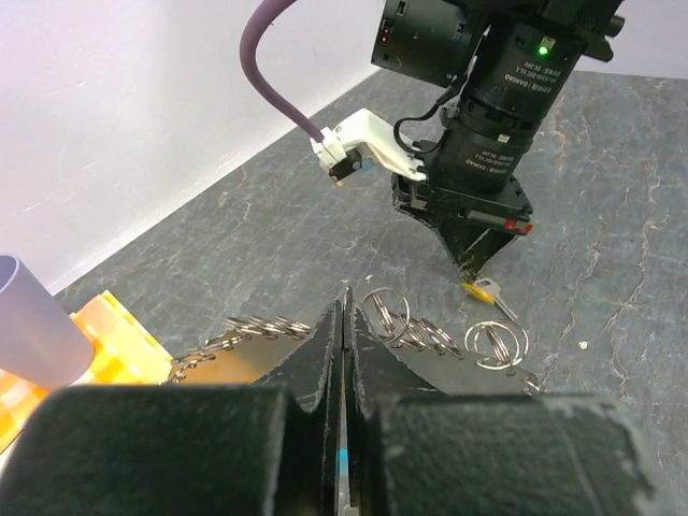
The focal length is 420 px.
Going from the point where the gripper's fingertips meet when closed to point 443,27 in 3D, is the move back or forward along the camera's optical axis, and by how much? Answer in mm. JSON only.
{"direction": "forward", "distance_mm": 89}

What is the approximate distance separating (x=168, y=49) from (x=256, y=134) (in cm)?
18.5

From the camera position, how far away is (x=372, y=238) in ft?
1.575

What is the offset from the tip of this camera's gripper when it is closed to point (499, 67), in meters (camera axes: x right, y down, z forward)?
(0.090, -0.133, 0.100)

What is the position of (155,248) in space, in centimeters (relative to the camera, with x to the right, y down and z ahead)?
(-26.4, -1.4, 57.0)

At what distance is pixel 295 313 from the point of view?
0.428 meters

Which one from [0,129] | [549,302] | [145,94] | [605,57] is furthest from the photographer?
[145,94]

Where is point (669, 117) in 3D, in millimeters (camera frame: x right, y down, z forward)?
(389, -173, 508)

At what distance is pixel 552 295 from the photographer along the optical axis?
37.1 cm

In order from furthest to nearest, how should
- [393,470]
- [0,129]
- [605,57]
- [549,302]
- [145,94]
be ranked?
[145,94] → [0,129] → [549,302] → [605,57] → [393,470]

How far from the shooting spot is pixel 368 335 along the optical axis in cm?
11.3

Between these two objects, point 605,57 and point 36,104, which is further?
point 36,104

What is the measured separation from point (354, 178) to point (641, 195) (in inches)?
13.02

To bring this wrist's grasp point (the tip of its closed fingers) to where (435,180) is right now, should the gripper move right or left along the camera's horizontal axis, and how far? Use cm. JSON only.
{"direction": "right", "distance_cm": 6.1}

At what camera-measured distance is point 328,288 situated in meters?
0.441

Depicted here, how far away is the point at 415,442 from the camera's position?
0.102ft

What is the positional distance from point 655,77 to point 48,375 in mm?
824

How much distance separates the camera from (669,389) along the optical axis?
0.293 m

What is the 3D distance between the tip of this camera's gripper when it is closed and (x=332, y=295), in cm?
28.5

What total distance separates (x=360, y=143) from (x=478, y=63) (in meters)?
0.089

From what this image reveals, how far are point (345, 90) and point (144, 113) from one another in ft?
1.211

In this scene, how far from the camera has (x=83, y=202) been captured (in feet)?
1.854

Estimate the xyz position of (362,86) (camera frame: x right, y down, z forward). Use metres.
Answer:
(0.024, -0.324, 0.788)

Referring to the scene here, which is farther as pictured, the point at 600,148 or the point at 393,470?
the point at 600,148

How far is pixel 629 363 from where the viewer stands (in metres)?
0.313

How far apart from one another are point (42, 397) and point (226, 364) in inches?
15.02
